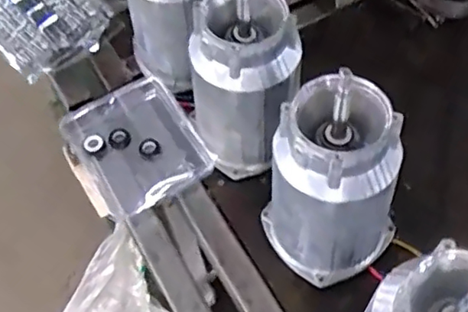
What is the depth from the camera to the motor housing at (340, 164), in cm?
58.7
